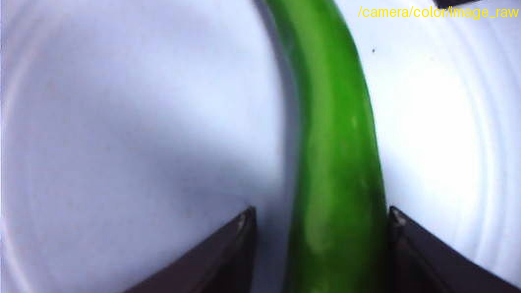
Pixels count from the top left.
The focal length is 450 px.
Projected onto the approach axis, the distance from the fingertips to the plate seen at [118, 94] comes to 1.0 inches.
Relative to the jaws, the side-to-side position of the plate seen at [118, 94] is 2.6 inches to the left.
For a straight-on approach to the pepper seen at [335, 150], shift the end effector 0.2 inches to the right and 0.9 inches up.
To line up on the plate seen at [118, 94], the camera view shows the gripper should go up.
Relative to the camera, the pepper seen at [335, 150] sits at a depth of 4.9 inches.
